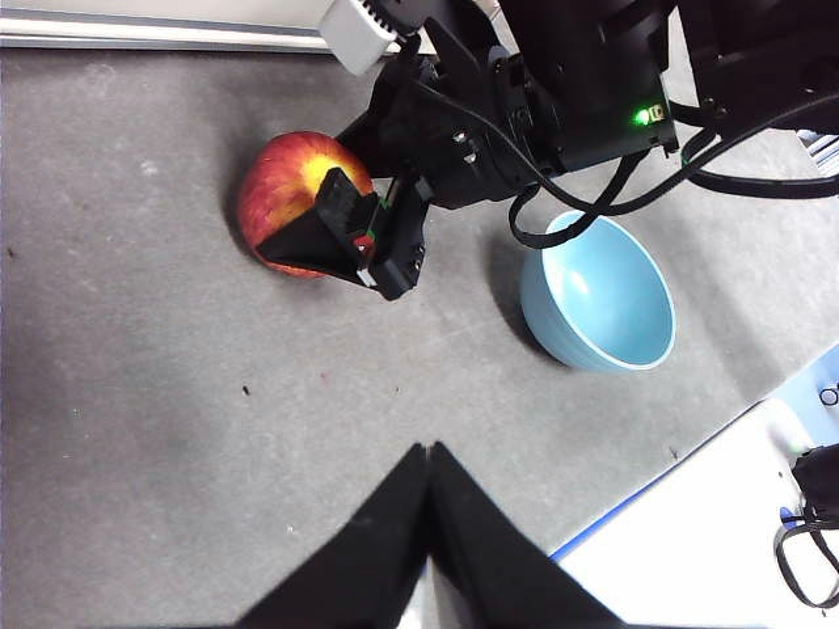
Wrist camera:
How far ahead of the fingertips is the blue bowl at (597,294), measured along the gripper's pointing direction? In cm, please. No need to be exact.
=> 35cm ahead.
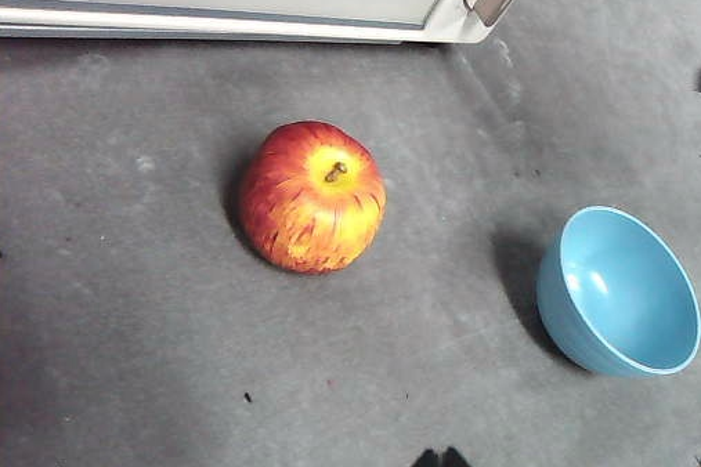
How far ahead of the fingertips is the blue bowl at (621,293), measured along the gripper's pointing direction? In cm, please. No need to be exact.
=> 34cm ahead.
